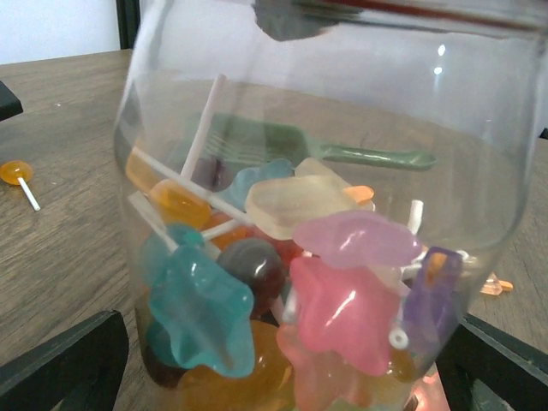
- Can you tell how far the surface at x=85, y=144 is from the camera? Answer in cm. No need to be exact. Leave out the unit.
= 26
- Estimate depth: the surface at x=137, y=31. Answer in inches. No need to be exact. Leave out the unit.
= 25
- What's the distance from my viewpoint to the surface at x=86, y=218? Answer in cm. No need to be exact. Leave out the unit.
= 18
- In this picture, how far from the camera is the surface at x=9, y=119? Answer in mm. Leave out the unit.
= 277
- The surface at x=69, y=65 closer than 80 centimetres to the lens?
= Yes.
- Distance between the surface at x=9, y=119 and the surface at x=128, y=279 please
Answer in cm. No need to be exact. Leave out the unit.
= 23
